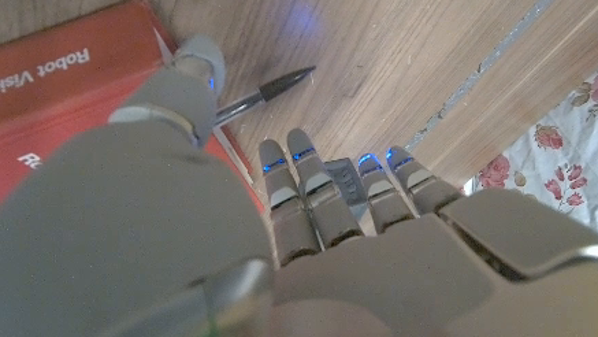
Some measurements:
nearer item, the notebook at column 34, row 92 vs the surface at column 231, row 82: the notebook at column 34, row 92
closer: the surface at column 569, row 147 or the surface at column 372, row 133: the surface at column 372, row 133
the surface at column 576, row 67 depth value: 362 mm
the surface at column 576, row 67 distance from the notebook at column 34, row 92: 536 mm
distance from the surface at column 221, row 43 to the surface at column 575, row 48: 409 mm
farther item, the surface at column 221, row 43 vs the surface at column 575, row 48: the surface at column 575, row 48
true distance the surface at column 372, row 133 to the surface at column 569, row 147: 343 mm
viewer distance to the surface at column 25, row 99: 143 mm
